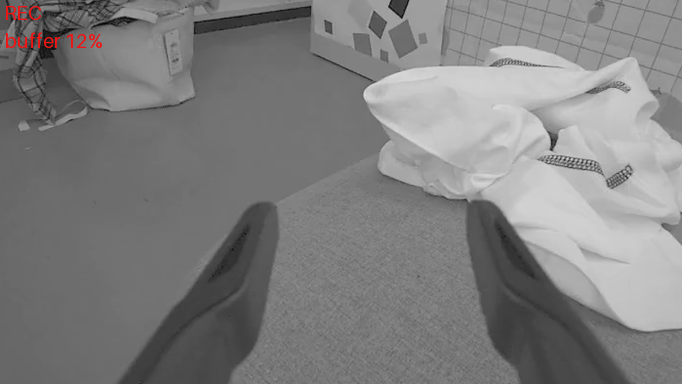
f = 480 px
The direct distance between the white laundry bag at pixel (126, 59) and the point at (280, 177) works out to 0.507 m.
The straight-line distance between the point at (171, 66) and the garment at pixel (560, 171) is 1.159 m.
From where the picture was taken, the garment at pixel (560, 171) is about 0.324 m away.
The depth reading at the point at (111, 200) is 1.001 m.
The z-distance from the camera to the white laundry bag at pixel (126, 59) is 1.196 m.
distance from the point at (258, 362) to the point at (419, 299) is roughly 0.102 m
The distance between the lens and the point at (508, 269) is 0.089 m.
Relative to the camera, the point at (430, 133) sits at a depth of 0.331 m.
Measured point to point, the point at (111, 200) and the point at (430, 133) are 0.863 m apart.
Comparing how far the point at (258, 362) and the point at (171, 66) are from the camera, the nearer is the point at (258, 362).
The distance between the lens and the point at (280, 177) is 1.099 m.
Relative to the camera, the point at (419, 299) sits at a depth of 0.294 m.
